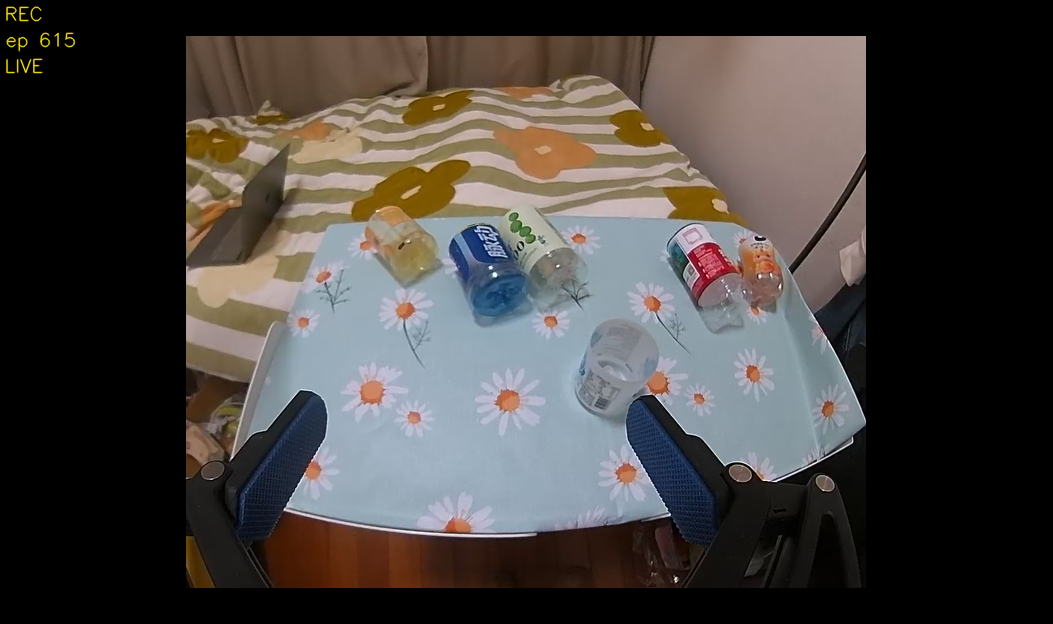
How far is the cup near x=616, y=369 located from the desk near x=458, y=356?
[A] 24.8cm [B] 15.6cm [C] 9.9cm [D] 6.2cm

[B] 15.6cm

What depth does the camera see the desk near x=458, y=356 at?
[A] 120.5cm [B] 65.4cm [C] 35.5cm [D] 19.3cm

[C] 35.5cm

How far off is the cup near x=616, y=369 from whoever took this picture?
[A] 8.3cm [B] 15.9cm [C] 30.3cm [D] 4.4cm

[C] 30.3cm

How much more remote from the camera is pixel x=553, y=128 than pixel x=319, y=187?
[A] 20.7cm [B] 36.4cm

[A] 20.7cm

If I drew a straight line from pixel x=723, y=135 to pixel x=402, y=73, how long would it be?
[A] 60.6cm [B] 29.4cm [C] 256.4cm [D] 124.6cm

[D] 124.6cm

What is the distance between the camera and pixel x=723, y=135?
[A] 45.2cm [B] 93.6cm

[B] 93.6cm

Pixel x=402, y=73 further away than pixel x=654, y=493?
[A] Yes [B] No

[A] Yes

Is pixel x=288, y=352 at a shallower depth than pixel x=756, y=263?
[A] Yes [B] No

[A] Yes

